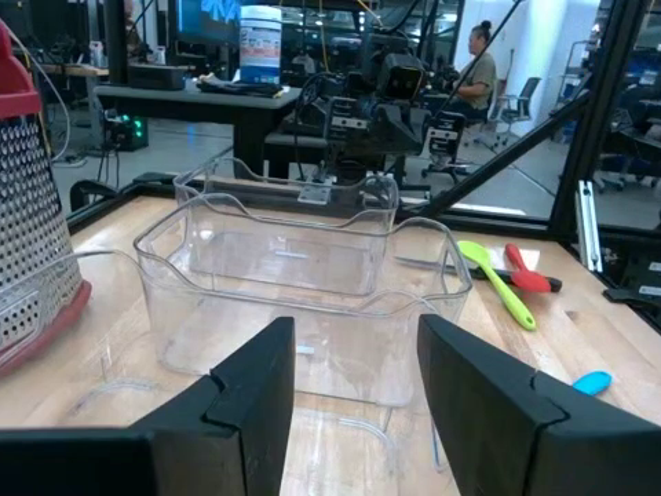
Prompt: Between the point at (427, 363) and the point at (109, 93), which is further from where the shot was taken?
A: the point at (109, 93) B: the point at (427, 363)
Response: A: the point at (109, 93)

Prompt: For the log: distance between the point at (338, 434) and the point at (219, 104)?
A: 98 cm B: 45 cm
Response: A: 98 cm

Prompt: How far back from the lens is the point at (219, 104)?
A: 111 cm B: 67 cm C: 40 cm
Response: A: 111 cm

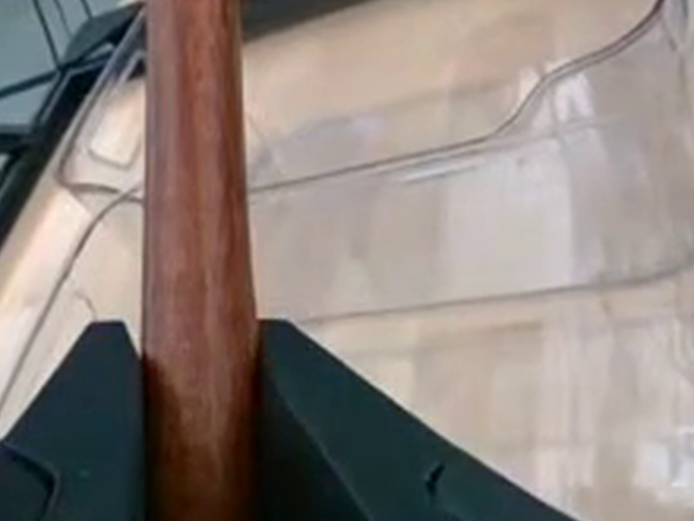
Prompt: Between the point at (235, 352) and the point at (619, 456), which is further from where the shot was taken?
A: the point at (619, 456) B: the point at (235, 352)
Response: A: the point at (619, 456)

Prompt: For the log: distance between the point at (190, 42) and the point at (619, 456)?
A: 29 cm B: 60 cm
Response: A: 29 cm

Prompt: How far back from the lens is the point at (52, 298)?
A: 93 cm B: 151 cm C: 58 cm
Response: C: 58 cm

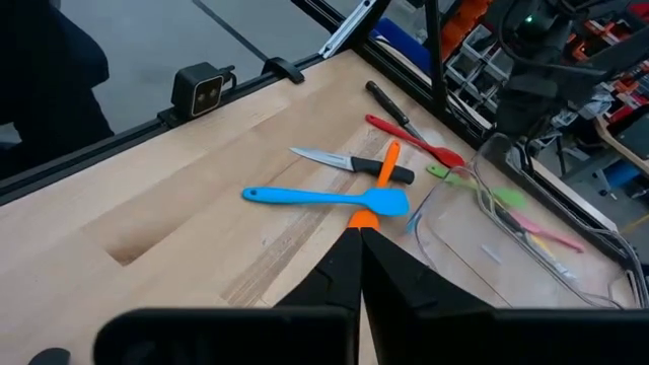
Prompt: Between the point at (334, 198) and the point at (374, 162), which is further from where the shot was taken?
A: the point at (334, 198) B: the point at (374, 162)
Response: B: the point at (374, 162)

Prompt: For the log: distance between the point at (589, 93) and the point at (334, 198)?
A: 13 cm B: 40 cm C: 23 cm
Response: B: 40 cm

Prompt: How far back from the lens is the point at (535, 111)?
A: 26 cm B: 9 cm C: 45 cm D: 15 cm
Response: C: 45 cm

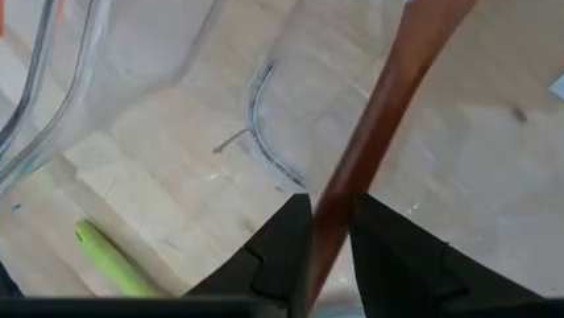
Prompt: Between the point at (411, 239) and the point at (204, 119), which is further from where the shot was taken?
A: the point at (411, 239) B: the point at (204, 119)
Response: B: the point at (204, 119)

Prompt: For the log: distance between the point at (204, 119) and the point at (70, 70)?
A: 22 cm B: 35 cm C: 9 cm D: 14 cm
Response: C: 9 cm

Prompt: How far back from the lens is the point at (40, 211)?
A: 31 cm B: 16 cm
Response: A: 31 cm

